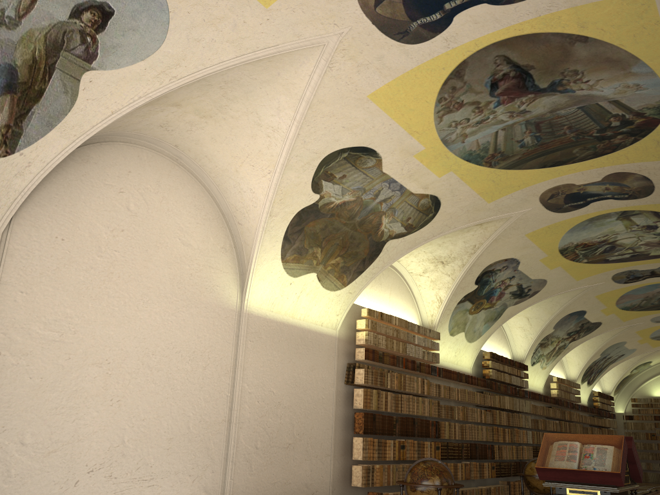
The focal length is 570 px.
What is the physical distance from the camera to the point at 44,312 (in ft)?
26.9

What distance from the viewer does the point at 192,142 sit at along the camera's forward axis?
10.2 metres

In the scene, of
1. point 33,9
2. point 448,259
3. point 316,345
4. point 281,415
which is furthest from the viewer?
point 448,259

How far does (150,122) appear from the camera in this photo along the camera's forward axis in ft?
30.9

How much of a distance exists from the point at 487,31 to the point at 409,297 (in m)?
9.80

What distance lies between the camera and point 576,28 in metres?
8.08

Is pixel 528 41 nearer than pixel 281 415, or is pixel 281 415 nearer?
pixel 528 41

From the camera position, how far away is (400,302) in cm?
1658

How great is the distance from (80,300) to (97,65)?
3443 millimetres

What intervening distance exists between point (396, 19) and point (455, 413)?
12.3m

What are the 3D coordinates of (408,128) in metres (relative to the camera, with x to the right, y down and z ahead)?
(1.45, -2.39, 10.50)

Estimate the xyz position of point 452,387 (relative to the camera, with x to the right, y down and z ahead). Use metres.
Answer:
(3.64, 3.84, 17.03)

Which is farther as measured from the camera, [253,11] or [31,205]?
[31,205]

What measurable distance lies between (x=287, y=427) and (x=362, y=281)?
3.91 metres

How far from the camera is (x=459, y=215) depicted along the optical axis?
45.1ft

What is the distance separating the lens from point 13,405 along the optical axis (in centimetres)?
768

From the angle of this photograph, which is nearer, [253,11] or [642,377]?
[253,11]

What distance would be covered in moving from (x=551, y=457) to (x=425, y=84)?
643cm

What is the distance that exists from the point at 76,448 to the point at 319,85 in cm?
658

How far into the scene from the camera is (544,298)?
20146 millimetres

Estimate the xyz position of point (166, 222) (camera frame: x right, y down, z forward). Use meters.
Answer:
(-2.91, -0.66, 10.18)

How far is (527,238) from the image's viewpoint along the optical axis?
1569 cm

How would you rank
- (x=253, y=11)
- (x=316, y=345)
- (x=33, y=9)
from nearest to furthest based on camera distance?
(x=33, y=9), (x=253, y=11), (x=316, y=345)
